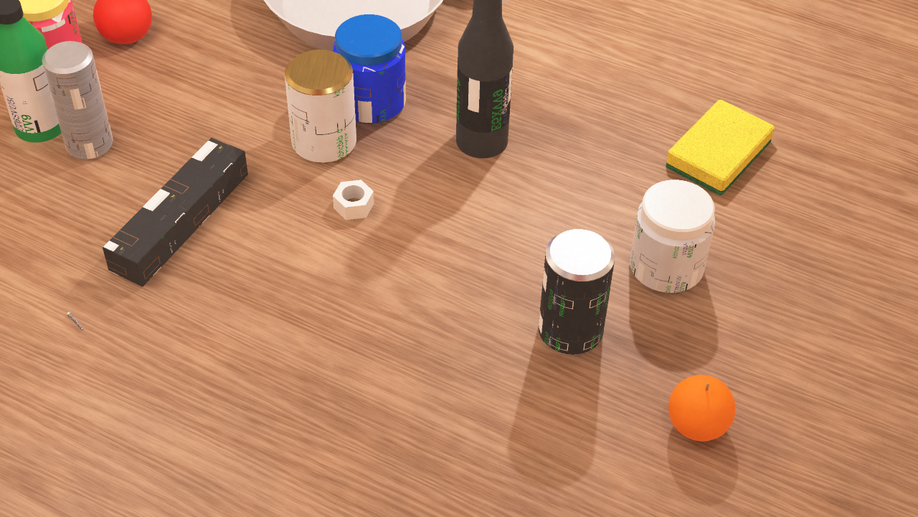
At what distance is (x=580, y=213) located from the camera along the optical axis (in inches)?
59.17

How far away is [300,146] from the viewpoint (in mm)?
1534

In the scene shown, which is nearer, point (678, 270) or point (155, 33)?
point (678, 270)

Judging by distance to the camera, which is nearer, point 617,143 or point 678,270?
point 678,270

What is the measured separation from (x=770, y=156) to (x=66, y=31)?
0.820 metres

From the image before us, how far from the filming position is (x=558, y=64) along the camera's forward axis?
1667 millimetres

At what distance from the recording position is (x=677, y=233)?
1.359 meters

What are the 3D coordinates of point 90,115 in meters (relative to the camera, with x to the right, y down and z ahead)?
(-0.402, -0.155, 1.497)

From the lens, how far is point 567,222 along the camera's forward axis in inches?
58.79

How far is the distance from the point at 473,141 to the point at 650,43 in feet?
0.990

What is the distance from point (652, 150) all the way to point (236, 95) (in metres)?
0.493

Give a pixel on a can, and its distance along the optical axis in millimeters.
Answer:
(320, 105), 1478 millimeters

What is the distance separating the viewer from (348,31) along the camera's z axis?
5.057 ft

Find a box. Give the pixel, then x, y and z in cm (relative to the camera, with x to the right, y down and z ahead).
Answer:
(176, 212), at (-29.8, -4.9, 144.2)

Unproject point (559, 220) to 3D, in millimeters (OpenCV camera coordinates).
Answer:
(109, -42, 1496)

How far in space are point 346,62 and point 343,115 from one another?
58 mm

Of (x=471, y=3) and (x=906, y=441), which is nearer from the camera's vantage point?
(x=906, y=441)

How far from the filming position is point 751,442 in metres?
1.308

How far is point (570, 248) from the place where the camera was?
1305mm
